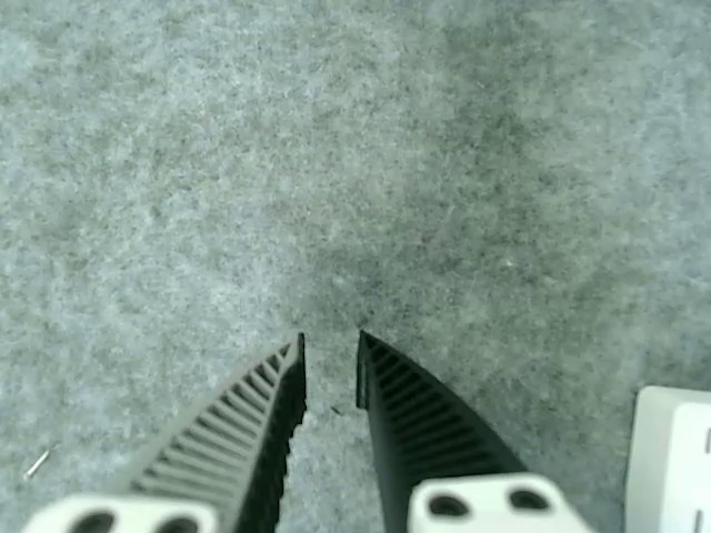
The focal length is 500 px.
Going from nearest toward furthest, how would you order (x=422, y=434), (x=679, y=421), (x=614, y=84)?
(x=422, y=434) → (x=679, y=421) → (x=614, y=84)

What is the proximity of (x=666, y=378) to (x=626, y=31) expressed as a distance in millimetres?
105

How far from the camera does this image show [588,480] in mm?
150

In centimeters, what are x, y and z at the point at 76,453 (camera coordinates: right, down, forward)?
(-7.9, 5.3, 14.3)

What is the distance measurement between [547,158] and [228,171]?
0.310ft

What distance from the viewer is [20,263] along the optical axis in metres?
0.14

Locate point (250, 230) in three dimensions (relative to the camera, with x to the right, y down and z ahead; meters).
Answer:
(-0.030, -0.010, 0.146)

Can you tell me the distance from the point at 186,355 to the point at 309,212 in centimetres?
5.5

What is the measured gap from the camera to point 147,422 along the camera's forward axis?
5.67 inches

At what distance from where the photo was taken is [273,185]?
0.15 meters

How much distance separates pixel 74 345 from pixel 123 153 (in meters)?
0.06

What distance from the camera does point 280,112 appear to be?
148 mm

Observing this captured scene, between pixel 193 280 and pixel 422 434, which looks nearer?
pixel 422 434

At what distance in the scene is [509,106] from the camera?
15.0 cm

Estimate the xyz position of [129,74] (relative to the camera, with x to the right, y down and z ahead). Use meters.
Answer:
(-0.065, -0.055, 0.146)

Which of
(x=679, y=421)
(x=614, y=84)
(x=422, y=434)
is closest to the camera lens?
(x=422, y=434)

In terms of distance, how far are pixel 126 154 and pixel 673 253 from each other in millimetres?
164

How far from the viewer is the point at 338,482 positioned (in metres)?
0.15

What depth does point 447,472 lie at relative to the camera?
81 mm

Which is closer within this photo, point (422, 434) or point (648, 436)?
point (422, 434)

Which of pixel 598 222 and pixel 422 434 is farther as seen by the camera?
pixel 598 222

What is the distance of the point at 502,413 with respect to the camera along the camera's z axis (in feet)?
0.49

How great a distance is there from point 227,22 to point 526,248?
11.0 centimetres
